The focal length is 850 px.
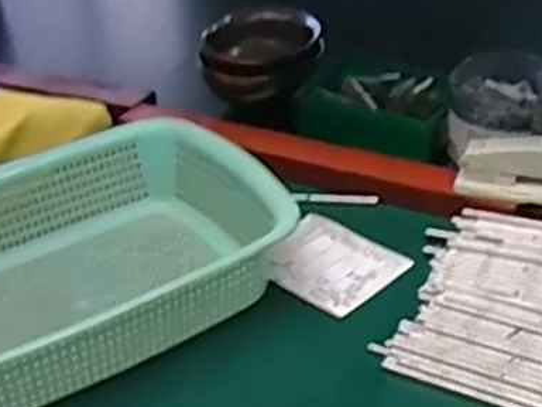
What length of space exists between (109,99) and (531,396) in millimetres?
568

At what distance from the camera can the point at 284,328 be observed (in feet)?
2.011

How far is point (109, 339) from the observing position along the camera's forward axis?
54.7 cm

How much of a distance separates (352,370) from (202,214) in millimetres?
217

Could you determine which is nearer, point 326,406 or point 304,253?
point 326,406

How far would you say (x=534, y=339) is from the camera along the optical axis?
1.843ft

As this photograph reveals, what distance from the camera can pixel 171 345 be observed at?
23.35 inches

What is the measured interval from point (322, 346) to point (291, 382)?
0.040 m

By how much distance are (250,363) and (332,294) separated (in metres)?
0.090

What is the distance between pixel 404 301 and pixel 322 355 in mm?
82

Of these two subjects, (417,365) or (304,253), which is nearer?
(417,365)

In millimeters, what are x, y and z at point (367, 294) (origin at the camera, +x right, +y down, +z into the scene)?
(73, 69, 642)

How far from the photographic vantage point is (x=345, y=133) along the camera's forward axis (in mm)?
816

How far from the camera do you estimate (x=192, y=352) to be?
59.3cm

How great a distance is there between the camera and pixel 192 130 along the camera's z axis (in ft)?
2.337

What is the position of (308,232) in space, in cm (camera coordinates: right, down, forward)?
(3.1, 2.4, 71.2)

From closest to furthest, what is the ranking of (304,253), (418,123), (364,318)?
(364,318) → (304,253) → (418,123)

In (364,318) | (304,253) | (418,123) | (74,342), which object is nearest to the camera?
(74,342)

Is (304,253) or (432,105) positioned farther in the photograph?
(432,105)

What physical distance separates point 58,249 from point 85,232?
26 mm

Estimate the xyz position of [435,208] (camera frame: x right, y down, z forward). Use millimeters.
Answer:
(136, 4, 707)

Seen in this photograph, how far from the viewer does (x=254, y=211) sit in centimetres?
71.3

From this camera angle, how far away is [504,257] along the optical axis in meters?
0.643
